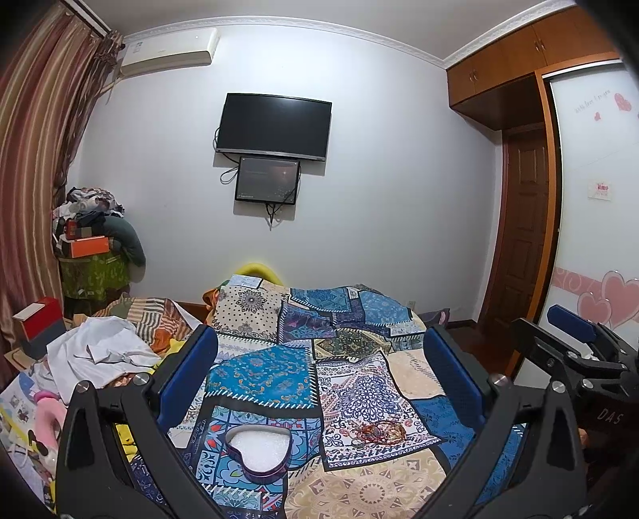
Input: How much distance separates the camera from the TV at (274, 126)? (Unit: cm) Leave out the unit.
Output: 143
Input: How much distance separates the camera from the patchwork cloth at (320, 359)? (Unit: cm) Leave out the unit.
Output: 57
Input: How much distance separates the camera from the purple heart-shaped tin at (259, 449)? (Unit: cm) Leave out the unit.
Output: 26
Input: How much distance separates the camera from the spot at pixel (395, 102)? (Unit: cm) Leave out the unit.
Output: 159
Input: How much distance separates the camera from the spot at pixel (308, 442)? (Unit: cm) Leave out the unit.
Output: 31
